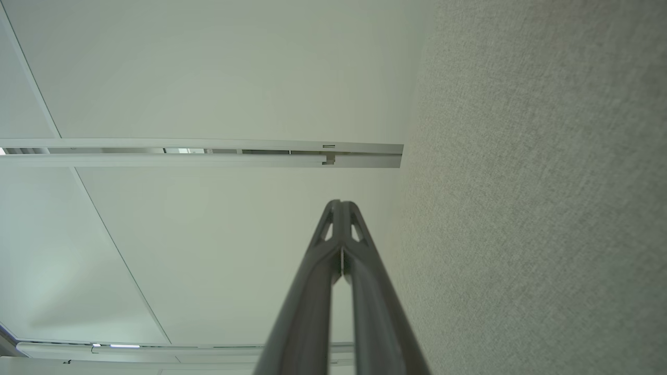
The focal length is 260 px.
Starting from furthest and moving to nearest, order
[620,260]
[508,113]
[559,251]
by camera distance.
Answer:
[508,113] > [559,251] > [620,260]

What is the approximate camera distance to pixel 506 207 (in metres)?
0.183

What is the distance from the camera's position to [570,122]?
0.445 ft

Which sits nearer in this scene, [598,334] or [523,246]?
[598,334]

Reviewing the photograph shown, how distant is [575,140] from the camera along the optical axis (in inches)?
5.23

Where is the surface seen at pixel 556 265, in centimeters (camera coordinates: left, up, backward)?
(-12.9, -4.6, -14.4)

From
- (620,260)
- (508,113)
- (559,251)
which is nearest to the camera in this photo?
(620,260)

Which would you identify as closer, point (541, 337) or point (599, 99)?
point (599, 99)

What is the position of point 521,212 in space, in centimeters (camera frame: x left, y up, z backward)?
(-12.6, -1.9, -16.9)

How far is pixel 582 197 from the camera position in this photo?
12.9cm

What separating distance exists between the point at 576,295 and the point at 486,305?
83mm

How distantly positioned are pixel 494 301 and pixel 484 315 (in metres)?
0.020

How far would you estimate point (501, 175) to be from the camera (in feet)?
0.616

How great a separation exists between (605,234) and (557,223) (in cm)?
2.5

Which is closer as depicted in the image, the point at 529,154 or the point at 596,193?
the point at 596,193

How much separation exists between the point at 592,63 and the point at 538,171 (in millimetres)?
63

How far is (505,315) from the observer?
18.4cm

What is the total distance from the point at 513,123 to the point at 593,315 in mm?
121

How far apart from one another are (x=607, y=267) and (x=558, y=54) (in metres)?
0.118

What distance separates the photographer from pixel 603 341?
0.118 metres

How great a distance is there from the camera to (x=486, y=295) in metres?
0.204

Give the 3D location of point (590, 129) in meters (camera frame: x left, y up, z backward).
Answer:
(-0.130, 0.028, -0.125)

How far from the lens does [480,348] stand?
0.213m
